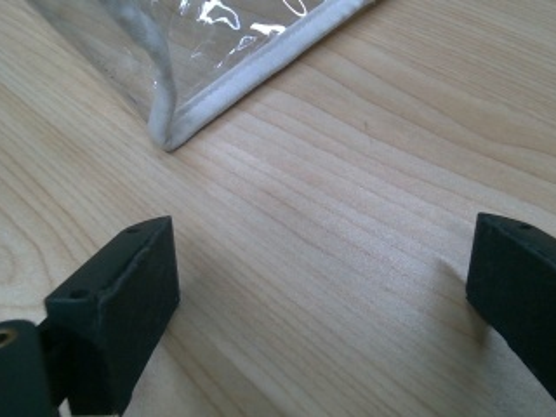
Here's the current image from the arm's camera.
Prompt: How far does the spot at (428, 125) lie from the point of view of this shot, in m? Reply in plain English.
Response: That's 0.129 m.

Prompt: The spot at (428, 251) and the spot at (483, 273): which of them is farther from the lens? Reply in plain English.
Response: I think the spot at (428, 251).

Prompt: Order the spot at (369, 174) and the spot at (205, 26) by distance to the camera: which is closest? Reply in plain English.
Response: The spot at (369, 174) is closer to the camera.

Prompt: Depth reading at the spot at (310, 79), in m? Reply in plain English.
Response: Roughly 0.142 m from the viewpoint.

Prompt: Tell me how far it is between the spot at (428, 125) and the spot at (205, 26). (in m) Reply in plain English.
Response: About 0.098 m, straight-line.

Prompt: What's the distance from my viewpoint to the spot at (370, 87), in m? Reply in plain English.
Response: 0.139 m or so.

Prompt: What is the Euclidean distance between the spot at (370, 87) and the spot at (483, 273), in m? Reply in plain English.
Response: They're about 0.083 m apart.

